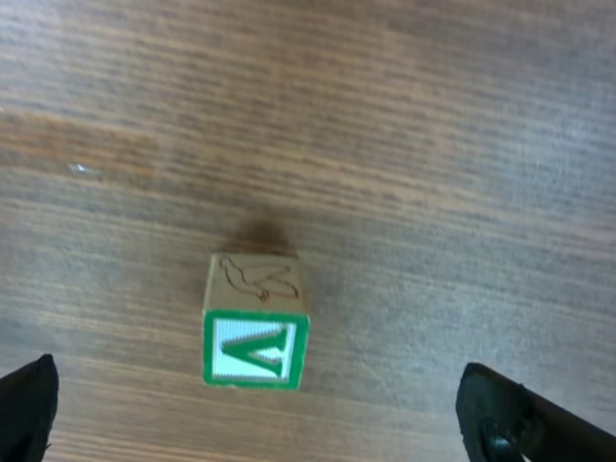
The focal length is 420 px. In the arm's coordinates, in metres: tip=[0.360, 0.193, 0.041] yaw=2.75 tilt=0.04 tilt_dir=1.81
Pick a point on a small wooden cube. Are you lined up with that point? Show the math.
Small wooden cube: at (257, 320)
Where the gripper would land: (256, 321)
Gap right in the image ≈ 0.001 m
Gap up in the image ≈ 0.001 m
Image right, in the arm's axes = (cos(yaw), sin(yaw)) = (cos(2.75), sin(2.75)) = (-0.924, 0.382)
Image up, in the arm's axes = (-sin(yaw), cos(yaw)) = (-0.382, -0.924)
Move = gap right × image right + gap up × image up = 0.001 × (-0.924, 0.382) + 0.001 × (-0.382, -0.924) = (-0.001, -0.001) m
Target = tip + move = (0.360, 0.193) + (-0.001, -0.001) = (0.359, 0.192) m
Distance to move = √((-0.001)² + (-0.001)²) = 0.001 m
Lined up (within 0.02 m)? 0.001 < 0.02, so yes
